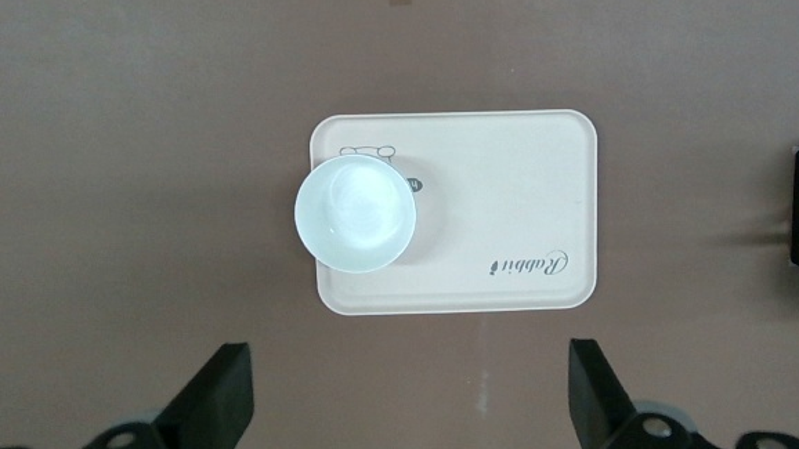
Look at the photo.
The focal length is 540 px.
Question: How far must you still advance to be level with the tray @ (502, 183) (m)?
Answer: 0.418 m

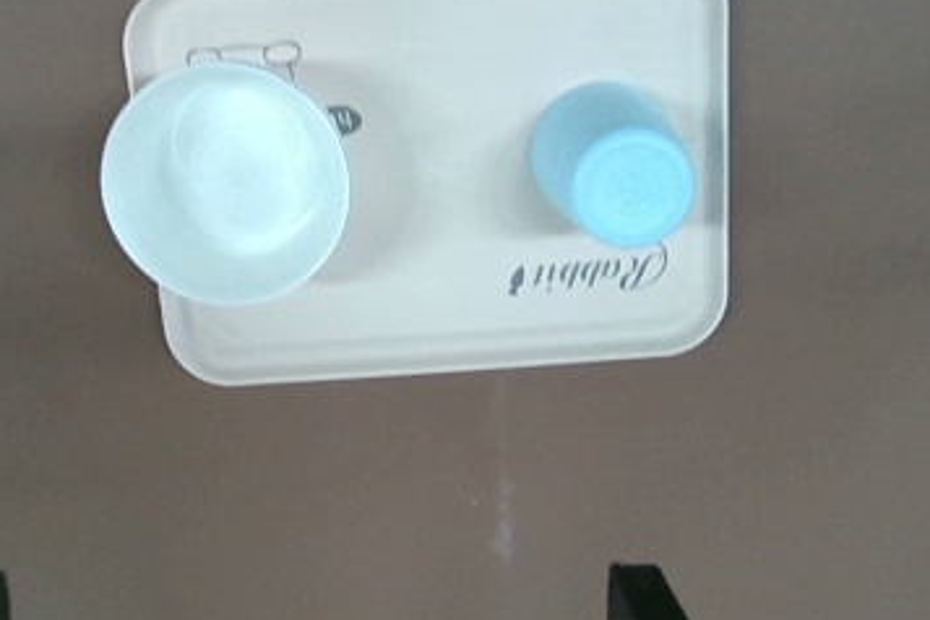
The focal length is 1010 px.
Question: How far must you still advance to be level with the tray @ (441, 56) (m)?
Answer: 0.366 m

